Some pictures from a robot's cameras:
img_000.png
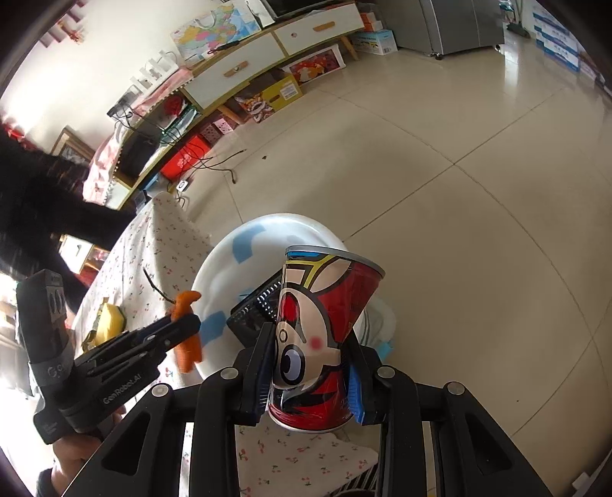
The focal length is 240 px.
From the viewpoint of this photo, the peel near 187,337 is 6.7 inches away.
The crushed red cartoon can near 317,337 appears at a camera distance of 3.6 inches.
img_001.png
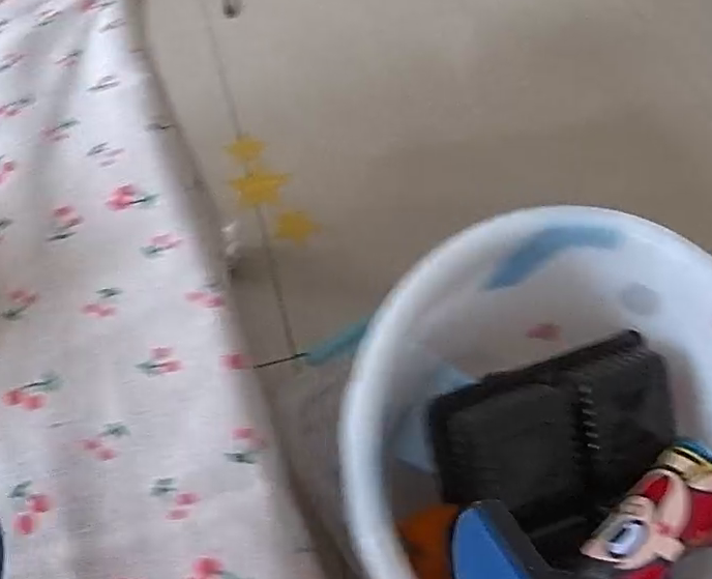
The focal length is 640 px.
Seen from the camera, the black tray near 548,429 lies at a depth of 9.8 inches.
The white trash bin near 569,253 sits 10.3 inches from the camera.
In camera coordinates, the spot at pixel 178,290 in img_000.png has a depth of 11.5 inches.
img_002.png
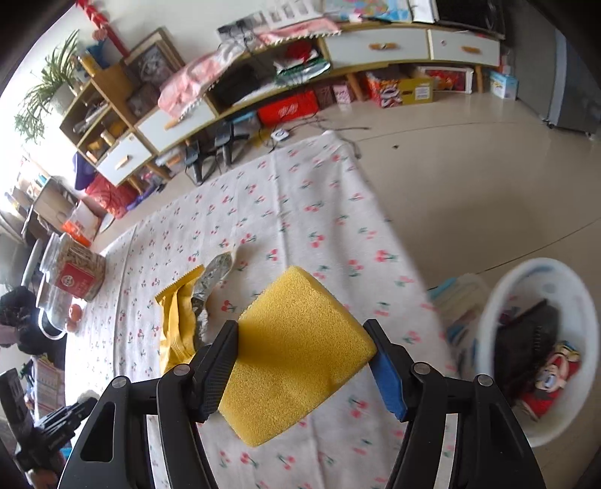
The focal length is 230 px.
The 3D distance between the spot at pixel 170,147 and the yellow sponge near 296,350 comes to 48.1 inches.
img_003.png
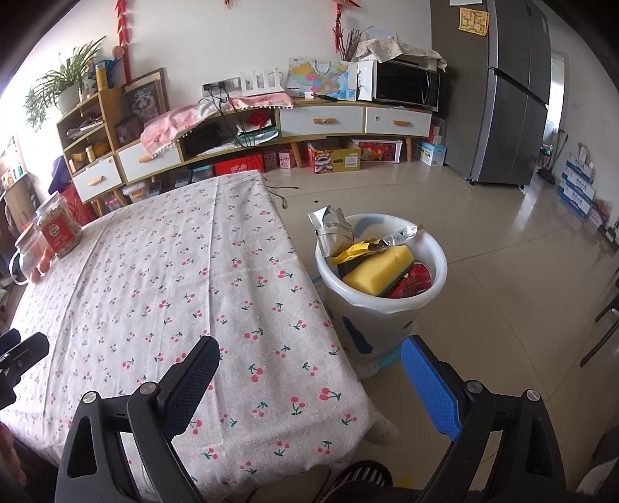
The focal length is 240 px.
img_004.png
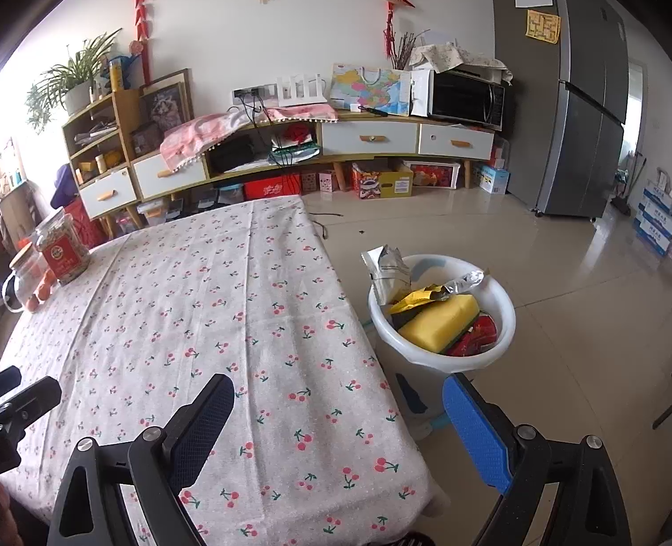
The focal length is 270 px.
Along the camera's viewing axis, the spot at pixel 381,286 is 12.6 inches out.
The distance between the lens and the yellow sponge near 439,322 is 11.1 inches.
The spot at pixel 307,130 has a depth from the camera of 47.4 inches.
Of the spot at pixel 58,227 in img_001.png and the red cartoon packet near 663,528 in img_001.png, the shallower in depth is the red cartoon packet near 663,528 in img_001.png.
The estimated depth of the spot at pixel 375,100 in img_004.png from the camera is 48.7 inches.
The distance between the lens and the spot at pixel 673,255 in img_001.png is 9.6 inches.
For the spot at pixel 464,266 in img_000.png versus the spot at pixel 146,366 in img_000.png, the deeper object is the spot at pixel 464,266 in img_000.png.
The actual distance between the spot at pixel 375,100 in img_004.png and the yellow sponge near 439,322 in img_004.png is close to 54.0 inches.
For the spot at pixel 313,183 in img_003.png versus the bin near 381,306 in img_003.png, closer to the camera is the bin near 381,306 in img_003.png.
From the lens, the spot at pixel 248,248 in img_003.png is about 12.7 inches away.
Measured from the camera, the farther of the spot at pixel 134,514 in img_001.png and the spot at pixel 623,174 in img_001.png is the spot at pixel 623,174 in img_001.png.
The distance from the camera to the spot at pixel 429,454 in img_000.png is 12.3 inches.
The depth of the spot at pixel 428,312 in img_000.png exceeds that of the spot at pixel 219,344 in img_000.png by 6.9 inches.
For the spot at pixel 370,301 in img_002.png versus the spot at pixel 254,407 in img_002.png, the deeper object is the spot at pixel 370,301 in img_002.png.
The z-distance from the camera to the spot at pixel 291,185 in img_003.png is 45.5 inches.
